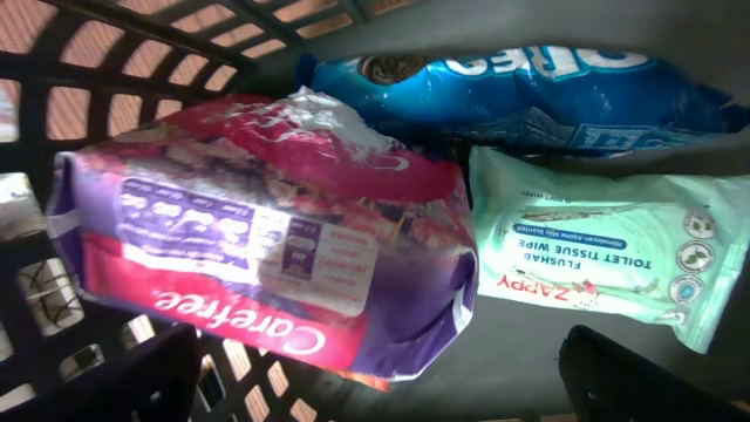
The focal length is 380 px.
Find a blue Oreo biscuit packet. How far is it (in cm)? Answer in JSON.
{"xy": [529, 81], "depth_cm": 15.7}
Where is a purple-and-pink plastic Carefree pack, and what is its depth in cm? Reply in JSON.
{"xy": [259, 223], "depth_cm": 10.5}
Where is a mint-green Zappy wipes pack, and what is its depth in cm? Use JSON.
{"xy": [598, 239], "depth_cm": 17.3}
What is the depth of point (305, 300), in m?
0.108
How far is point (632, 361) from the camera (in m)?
0.072
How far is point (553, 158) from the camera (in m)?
0.190
